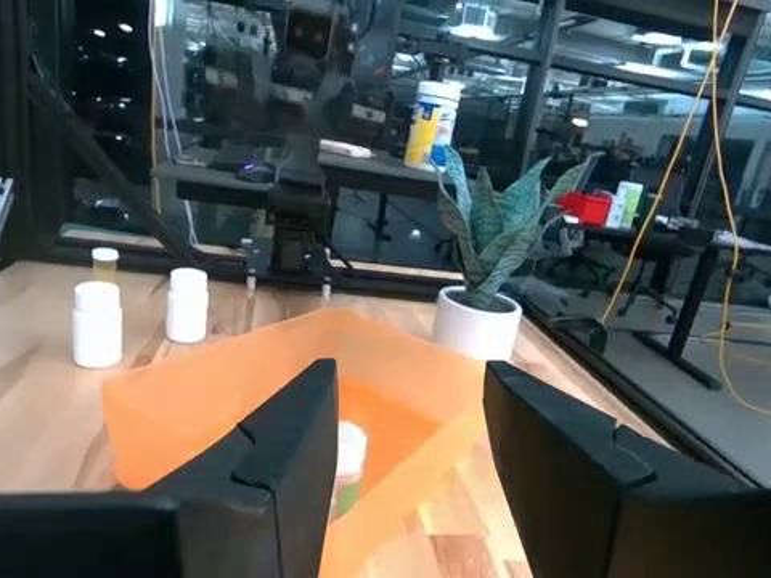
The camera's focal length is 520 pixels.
Q1. What's your best estimate of how long the white bottle at (97, 337) is? Answer in a sentence.
A1. The real-world length of the white bottle at (97, 337) comes to approximately 7.7 centimeters.

Q2. i need the depth for the white bottle at (97, 337)
Answer in a sentence.
A2. Looking through the camera, the white bottle at (97, 337) is about 45.4 centimeters away.

